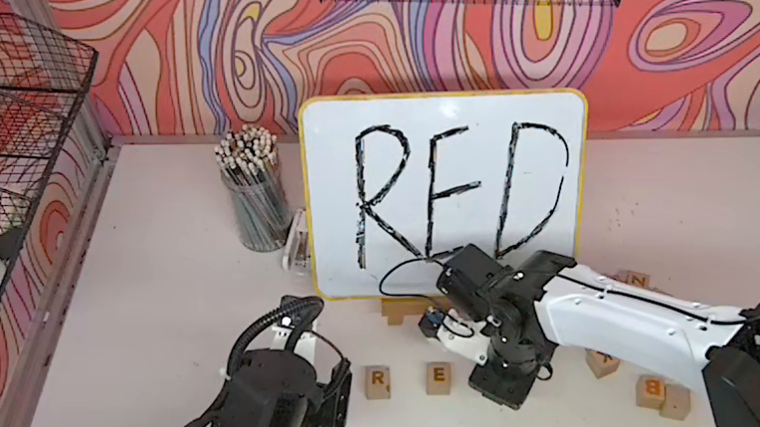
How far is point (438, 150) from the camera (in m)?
0.89
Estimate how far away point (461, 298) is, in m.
0.77
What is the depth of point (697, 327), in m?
0.55
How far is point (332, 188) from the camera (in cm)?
90.6
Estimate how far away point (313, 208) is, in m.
0.92
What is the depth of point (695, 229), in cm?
110.5
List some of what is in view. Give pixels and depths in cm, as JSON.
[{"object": "wooden block letter R", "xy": [378, 382], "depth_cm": 91.8}, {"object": "cup of pencils", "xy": [249, 160], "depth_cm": 94.7}]
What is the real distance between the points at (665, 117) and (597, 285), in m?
0.71
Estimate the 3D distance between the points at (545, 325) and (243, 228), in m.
0.54
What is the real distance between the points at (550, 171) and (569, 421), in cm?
31.4
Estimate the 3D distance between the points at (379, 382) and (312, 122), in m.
0.33
